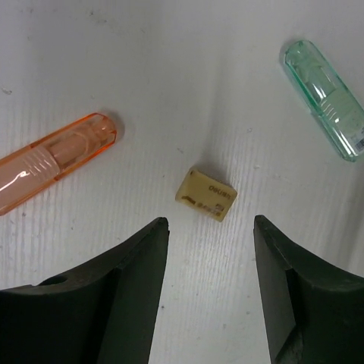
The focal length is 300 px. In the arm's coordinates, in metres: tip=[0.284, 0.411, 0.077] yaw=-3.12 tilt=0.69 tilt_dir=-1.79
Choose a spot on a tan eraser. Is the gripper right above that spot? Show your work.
Tan eraser: at (206, 194)
Where the gripper would land: (201, 204)
Gap right in the image ≈ 0.004 m
Gap up in the image ≈ 0.006 m
Image right, in the arm's axes = (cos(yaw), sin(yaw)) = (cos(-3.12), sin(-3.12)) = (-1.000, -0.022)
Image up, in the arm's axes = (-sin(yaw), cos(yaw)) = (0.022, -1.000)
Move = gap right * image right + gap up * image up = 0.004 * (-1.000, -0.022) + 0.006 * (0.022, -1.000) = (-0.004, -0.006) m
Goal = tip + move = (0.284, 0.411) + (-0.004, -0.006) = (0.280, 0.405) m
Distance to move = sqrt((-0.004)^2 + (-0.006)^2) = 0.007 m
Lined up (within 0.02 m)? 0.007 < 0.02, so yes
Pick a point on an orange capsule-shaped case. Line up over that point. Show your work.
Orange capsule-shaped case: at (45, 163)
Where the gripper would land: (201, 204)
Gap right in the image ≈ -0.084 m
Gap up in the image ≈ 0.029 m
Image right, in the arm's axes = (cos(yaw), sin(yaw)) = (cos(-3.12), sin(-3.12)) = (-1.000, -0.022)
Image up, in the arm's axes = (-sin(yaw), cos(yaw)) = (0.022, -1.000)
Move = gap right * image right + gap up * image up = -0.084 * (-1.000, -0.022) + 0.029 * (0.022, -1.000) = (0.085, -0.027) m
Goal = tip + move = (0.284, 0.411) + (0.085, -0.027) = (0.369, 0.384) m
Distance to move = sqrt(0.085^2 + (-0.027)^2) = 0.089 m
Lined up before moving (within 0.02 m)? 0.089 >= 0.02, so no
